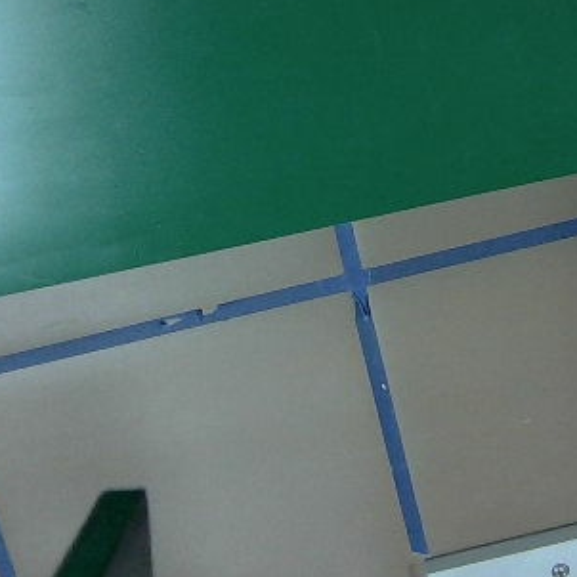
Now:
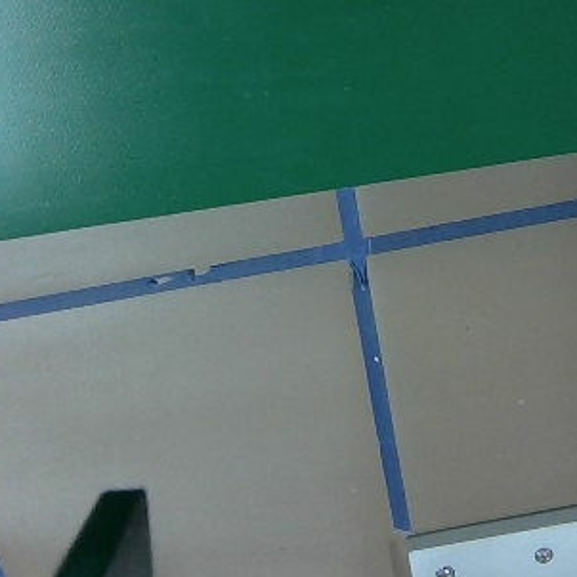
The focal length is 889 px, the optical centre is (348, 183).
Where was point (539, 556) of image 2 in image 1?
[556, 572]
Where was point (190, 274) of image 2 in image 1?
[198, 314]
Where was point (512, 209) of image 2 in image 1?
[506, 233]
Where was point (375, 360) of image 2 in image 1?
[382, 387]
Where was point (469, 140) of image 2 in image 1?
[454, 171]
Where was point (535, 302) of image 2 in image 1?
[534, 322]
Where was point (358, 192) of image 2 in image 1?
[355, 226]
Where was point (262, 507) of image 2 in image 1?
[281, 537]
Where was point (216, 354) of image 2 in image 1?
[228, 390]
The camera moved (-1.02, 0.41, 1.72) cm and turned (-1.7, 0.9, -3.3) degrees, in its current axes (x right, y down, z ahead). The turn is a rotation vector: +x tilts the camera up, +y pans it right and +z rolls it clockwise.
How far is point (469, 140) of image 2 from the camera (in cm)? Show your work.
In image 1: (454, 171)
Lens distortion: small
Without the rotation = (454, 171) rotated by (1.7, -0.9, 3.3) degrees = (441, 150)
Parallax in x = 441 - 469 = -28 px
Pixels from centre = 441 - 348 = 93 px
Depth = (focal length * move right - pixels from centre * move ahead) / parallax = (889 * (-1.02) - 93 * 1.72) / (-28) = (-906.78 - 159.96) / (-28) = -1066.74 / (-28) = 38.1 cm
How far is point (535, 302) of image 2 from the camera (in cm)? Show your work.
In image 1: (534, 322)
Lens distortion: small
Without the rotation = (534, 322) rotated by (1.7, -0.9, 3.3) degrees = (511, 305)
Parallax in x = 511 - 535 = -24 px
Pixels from centre = 511 - 348 = 163 px
Depth = (focal length * move right - pixels from centre * move ahead) / parallax = (889 * (-1.02) - 163 * 1.72) / (-24) = (-906.78 - 280.36) / (-24) = -1187.14 / (-24) = 49.5 cm
